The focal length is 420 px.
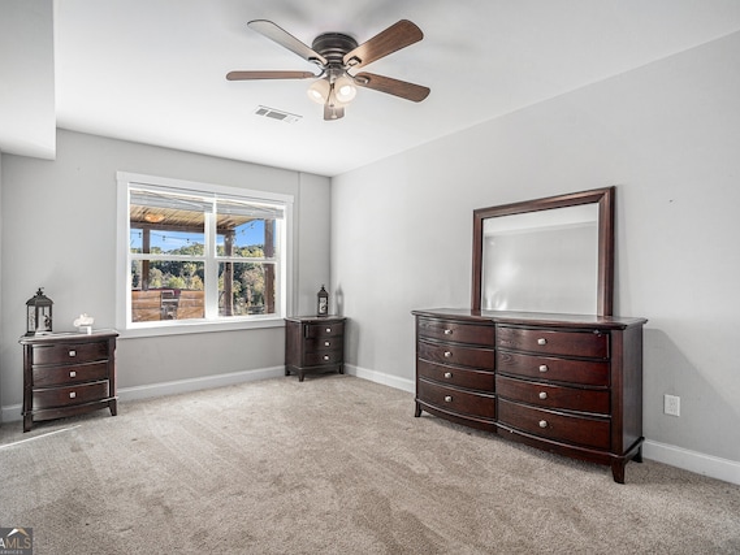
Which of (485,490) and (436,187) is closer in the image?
(485,490)

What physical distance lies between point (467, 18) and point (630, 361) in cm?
220

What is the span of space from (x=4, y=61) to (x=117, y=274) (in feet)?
7.52

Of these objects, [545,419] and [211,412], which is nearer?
[545,419]

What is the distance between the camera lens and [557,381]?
2.67 metres

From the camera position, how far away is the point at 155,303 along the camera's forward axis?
4466 mm

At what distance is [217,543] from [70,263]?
3.17m

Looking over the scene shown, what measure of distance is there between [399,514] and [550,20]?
107 inches

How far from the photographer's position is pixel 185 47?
8.30 feet

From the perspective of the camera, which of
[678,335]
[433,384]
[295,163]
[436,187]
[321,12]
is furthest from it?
[295,163]

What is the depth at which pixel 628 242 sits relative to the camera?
2.87 meters

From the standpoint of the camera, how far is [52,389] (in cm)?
336

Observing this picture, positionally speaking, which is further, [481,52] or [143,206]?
[143,206]

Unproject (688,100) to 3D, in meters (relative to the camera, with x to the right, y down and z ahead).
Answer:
(1.97, -1.09, 2.63)

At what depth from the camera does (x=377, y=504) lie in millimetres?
2203

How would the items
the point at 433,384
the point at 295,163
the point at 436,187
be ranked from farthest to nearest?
the point at 295,163 → the point at 436,187 → the point at 433,384

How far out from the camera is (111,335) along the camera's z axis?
143 inches

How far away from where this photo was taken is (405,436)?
10.4 ft

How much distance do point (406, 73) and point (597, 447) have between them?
2.66 meters

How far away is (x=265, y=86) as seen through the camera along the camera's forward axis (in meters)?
3.06

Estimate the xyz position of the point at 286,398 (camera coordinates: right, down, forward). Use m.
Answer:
(-0.82, 1.19, 4.16)

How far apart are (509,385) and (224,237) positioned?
353 cm

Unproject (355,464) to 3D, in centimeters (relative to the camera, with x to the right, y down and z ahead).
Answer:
(-9, 119, 268)
